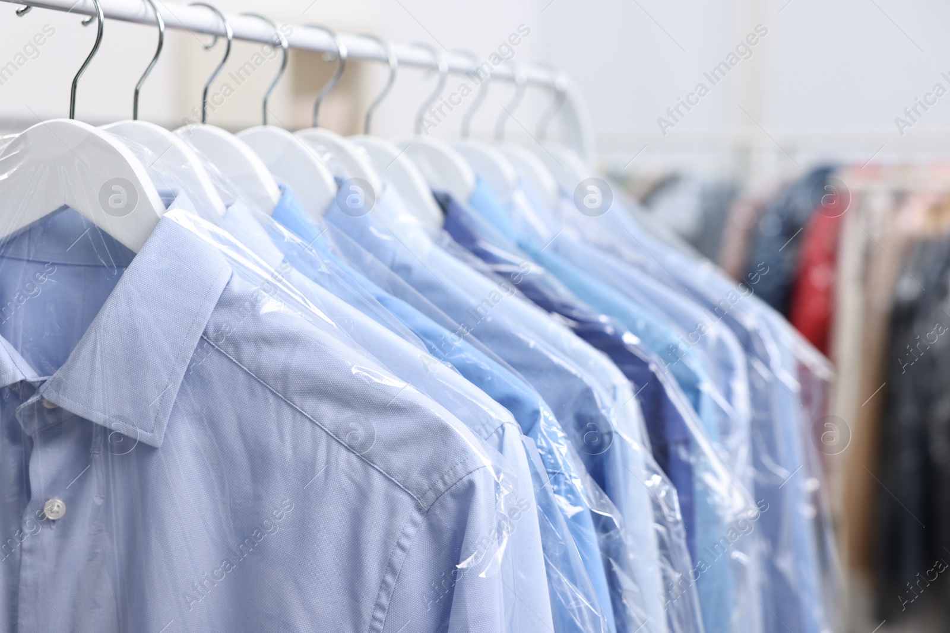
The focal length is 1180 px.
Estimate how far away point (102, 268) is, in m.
0.965
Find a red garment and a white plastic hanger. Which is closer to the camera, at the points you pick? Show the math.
Red garment: at (817, 277), depth ≈ 204.4 cm
White plastic hanger: at (291, 152), depth ≈ 110.7 cm
Depths: 110.7 < 204.4
Answer: white plastic hanger
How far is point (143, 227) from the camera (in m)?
0.912
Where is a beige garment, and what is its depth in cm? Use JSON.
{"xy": [867, 353], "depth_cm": 198.1}
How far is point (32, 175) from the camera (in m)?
0.935
